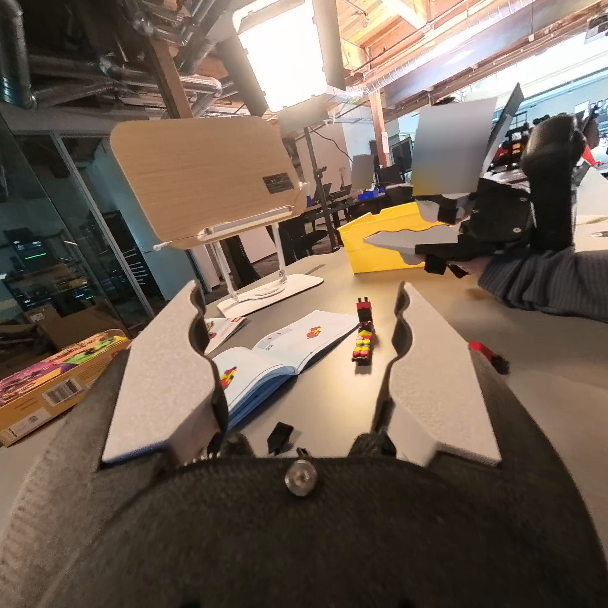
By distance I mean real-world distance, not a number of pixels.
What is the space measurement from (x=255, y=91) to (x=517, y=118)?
20.808 feet

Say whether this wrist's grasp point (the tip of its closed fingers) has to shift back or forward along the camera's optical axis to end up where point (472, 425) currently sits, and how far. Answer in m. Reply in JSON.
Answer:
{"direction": "back", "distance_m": 0.089}

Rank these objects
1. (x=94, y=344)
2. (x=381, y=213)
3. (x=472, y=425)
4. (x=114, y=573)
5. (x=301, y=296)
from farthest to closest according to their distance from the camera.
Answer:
(x=381, y=213), (x=301, y=296), (x=94, y=344), (x=472, y=425), (x=114, y=573)

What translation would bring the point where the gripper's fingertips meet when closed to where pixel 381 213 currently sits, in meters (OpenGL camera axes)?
(0.202, 0.219, -0.511)

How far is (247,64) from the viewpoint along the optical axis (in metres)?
0.750

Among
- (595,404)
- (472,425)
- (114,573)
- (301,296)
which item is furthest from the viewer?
(301,296)

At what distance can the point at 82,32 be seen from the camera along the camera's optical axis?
2.475 metres

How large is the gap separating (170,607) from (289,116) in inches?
44.02

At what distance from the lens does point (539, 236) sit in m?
0.239

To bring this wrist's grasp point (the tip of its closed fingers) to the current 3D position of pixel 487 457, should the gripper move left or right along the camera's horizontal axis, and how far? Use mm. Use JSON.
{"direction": "right", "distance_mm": 41}

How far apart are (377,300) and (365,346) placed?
5.76 inches

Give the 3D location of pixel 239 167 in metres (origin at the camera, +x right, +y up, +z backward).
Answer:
(-0.134, 0.287, -0.534)

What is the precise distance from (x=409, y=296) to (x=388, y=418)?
2.37 inches

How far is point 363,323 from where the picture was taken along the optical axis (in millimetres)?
317

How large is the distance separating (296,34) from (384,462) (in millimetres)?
1002

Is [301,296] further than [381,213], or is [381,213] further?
[381,213]

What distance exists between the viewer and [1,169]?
3.029m

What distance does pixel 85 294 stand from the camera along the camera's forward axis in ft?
12.927

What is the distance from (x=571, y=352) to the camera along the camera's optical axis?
0.670ft

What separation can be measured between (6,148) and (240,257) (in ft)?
8.799

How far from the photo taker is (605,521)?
0.113m

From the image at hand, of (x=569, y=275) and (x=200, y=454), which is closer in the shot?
(x=200, y=454)

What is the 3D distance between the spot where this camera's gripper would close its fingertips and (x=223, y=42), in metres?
0.892

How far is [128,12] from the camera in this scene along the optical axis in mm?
2165

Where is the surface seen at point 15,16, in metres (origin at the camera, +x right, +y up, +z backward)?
(-2.008, 2.001, -1.776)

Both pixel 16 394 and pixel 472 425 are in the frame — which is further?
pixel 16 394

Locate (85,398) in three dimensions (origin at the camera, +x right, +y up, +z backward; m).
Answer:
(-0.059, -0.026, -0.069)
